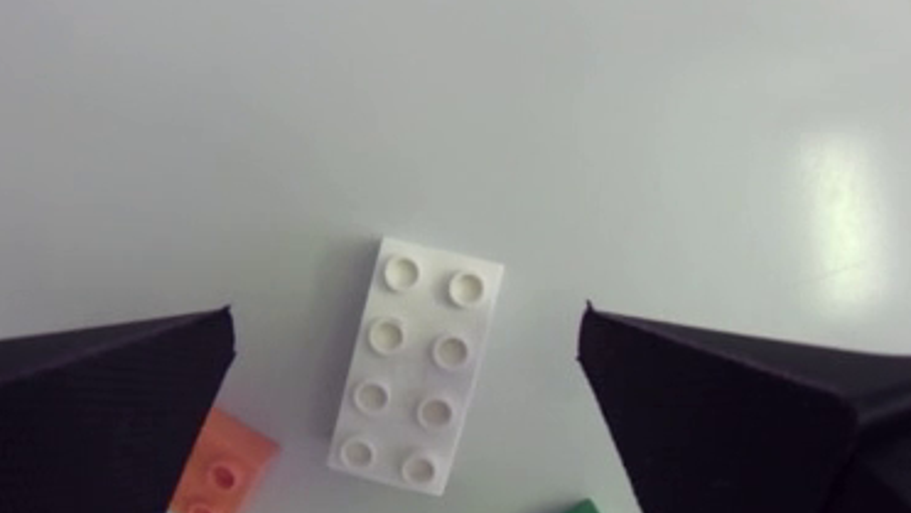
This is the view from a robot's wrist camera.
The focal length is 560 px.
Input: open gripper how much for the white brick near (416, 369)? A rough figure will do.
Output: 3cm.
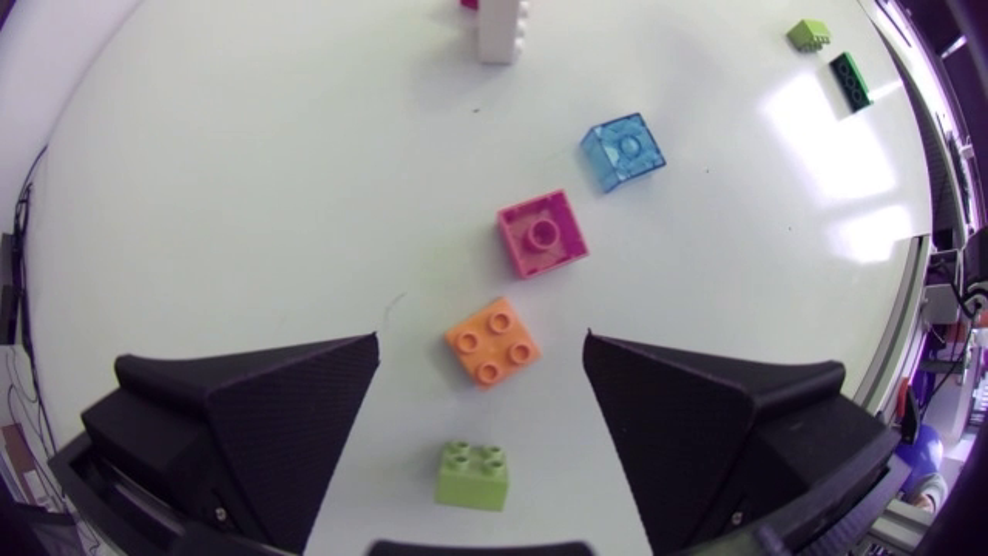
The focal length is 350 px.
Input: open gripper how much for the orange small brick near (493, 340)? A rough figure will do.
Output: 3cm.
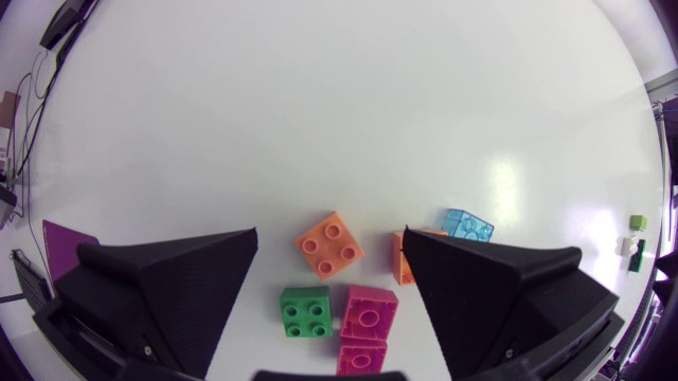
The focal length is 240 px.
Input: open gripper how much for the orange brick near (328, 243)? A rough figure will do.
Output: 3cm.
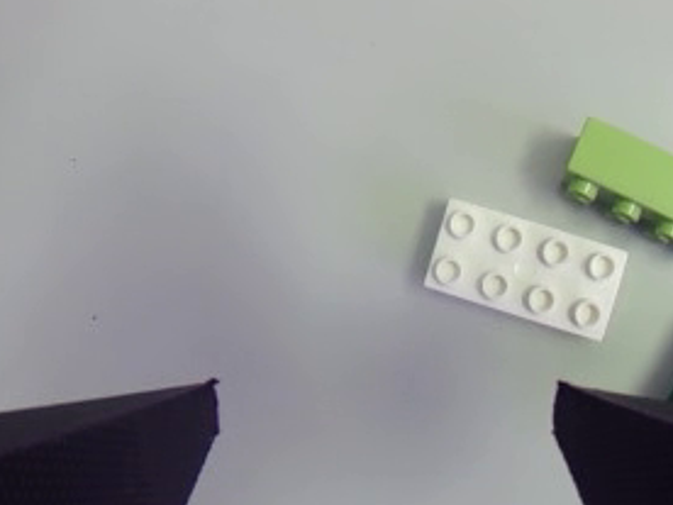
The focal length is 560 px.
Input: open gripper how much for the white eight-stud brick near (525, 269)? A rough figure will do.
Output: 3cm.
